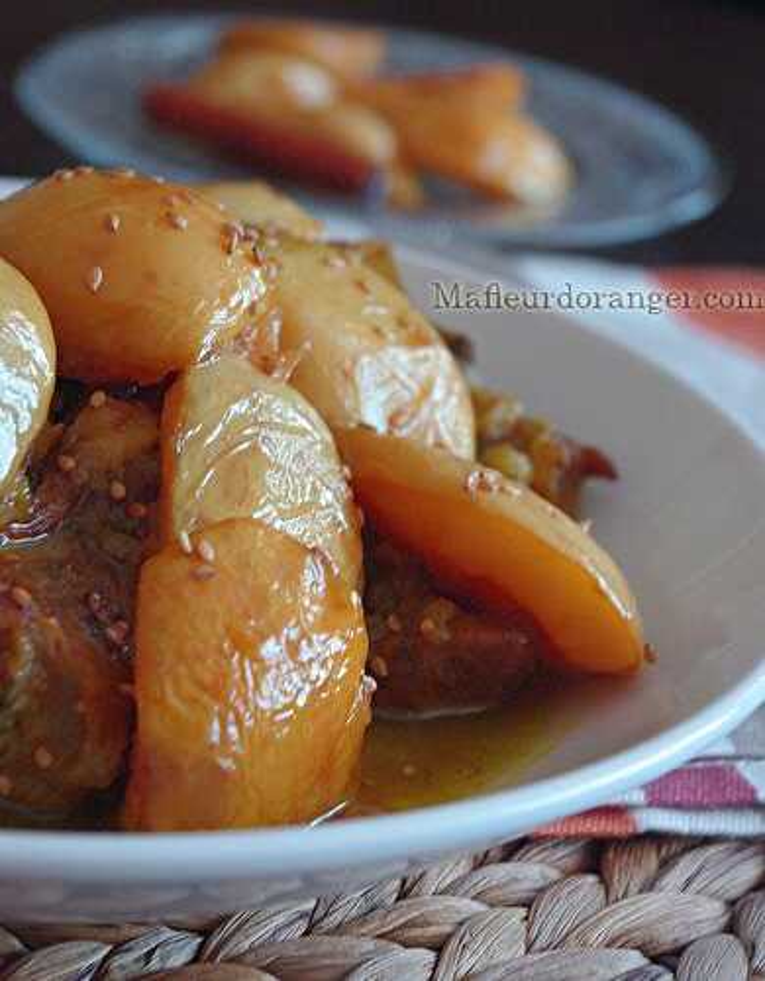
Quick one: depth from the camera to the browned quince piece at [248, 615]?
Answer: Approximately 0.286 m.
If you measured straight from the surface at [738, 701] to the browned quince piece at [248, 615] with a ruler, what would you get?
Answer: About 0.072 m, straight-line.
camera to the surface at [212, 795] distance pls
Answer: About 0.276 m from the camera.
